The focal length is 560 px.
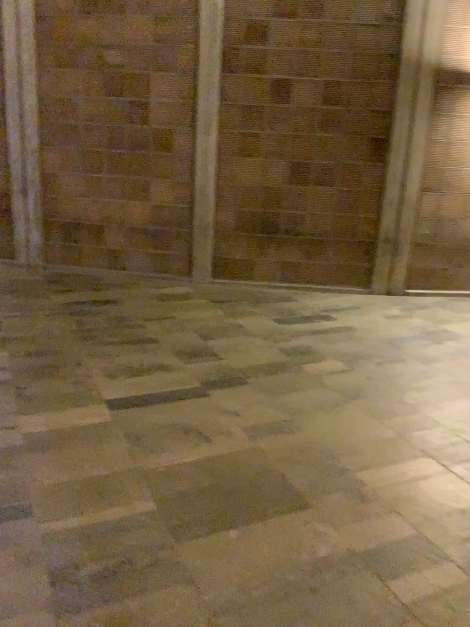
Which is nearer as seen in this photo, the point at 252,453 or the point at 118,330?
the point at 252,453

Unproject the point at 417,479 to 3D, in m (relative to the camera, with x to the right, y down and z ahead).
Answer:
(0.82, 0.75, 2.54)

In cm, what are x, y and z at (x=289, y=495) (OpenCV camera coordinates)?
(23, 77, 239)

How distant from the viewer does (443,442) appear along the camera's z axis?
9.44 feet

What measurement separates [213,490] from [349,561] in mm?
643

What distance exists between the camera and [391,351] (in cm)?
417

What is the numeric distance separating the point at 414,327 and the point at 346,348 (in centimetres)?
90

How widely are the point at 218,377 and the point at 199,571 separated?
171cm

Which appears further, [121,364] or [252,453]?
[121,364]

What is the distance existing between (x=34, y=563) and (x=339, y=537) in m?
1.10

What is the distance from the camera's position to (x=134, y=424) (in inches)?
115

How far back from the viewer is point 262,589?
1.88 metres

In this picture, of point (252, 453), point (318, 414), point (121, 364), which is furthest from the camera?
point (121, 364)

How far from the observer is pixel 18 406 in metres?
3.06

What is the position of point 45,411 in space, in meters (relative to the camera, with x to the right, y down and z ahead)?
(-1.02, 0.53, 3.01)

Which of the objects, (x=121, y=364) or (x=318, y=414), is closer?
(x=318, y=414)

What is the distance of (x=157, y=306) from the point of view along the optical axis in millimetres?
4932

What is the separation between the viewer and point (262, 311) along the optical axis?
491 centimetres

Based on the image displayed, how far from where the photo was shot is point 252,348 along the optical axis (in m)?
4.10

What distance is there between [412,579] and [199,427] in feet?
4.30

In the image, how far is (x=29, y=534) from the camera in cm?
207

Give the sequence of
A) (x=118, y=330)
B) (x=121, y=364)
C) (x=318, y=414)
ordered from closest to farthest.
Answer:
(x=318, y=414) → (x=121, y=364) → (x=118, y=330)

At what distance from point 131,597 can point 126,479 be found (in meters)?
0.67
